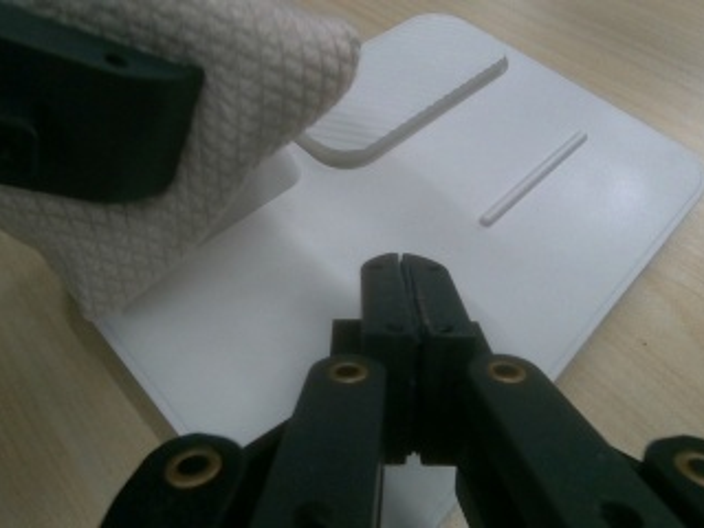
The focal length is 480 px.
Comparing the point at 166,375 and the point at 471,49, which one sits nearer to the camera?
the point at 166,375

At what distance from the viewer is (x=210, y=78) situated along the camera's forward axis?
0.248 feet

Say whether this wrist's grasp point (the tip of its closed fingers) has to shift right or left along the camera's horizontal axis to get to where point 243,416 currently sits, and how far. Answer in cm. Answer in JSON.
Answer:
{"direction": "left", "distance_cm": 3.3}

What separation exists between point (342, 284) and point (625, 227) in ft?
0.273

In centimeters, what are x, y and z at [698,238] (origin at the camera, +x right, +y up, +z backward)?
(11.2, 0.8, -15.2)

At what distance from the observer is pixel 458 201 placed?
136 mm

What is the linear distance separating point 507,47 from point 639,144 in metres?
0.060

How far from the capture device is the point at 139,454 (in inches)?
4.31

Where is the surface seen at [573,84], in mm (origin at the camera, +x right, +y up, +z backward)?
(79, 64, -169)

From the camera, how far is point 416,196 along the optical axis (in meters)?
0.136

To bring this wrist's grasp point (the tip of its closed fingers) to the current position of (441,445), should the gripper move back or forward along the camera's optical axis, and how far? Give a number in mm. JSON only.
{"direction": "back", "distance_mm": 38}

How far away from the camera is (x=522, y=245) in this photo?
12.9 cm

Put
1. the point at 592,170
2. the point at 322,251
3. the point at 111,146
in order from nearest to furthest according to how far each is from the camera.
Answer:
the point at 111,146 < the point at 322,251 < the point at 592,170

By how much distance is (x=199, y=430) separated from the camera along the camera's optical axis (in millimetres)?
99

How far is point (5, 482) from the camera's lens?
0.105 metres

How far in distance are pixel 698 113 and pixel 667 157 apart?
0.200 ft

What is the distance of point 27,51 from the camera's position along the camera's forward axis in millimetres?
61

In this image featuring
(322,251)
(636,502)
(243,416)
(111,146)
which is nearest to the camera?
(636,502)

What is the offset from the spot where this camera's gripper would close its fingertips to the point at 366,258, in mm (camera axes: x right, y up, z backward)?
(-6, 8, -12)

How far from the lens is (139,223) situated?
0.286 ft

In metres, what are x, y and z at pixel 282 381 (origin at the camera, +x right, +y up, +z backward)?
(-0.015, -0.026, -0.105)

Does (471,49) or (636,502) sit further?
(471,49)

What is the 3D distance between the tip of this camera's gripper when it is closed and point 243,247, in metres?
0.041

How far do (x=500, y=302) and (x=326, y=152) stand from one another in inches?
2.55

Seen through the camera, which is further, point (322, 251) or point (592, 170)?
point (592, 170)

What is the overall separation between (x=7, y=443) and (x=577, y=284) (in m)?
0.143

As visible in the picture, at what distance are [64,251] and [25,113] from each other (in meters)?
0.031
